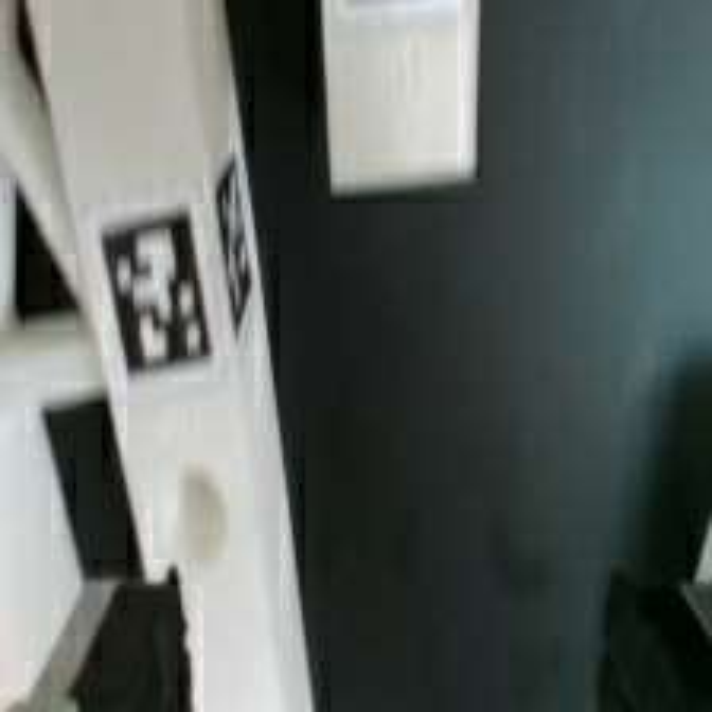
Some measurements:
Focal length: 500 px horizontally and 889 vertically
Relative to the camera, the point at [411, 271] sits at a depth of 14.3 cm.
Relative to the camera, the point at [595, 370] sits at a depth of 15.0 cm.
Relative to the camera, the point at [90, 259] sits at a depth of 11.1 cm.
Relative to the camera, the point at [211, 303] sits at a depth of 11.4 cm.
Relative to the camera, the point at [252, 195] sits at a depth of 13.7 cm.
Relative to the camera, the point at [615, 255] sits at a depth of 14.2 cm.
